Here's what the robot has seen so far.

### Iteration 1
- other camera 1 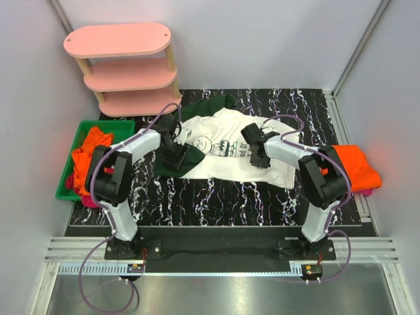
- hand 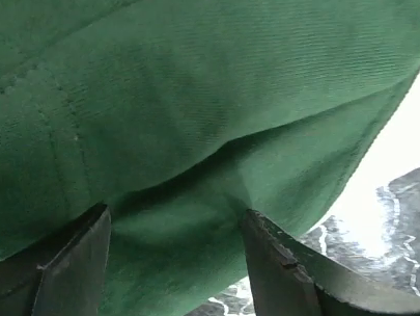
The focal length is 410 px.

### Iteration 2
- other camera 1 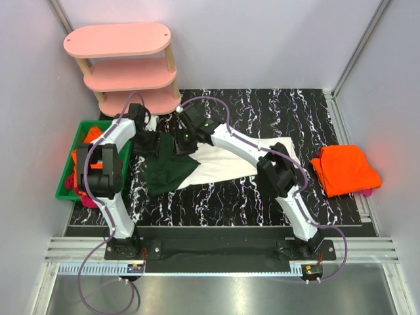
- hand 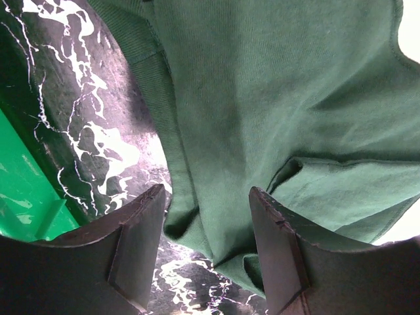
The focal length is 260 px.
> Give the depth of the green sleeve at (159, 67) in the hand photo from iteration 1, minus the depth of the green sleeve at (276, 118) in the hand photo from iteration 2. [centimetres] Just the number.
-3.2
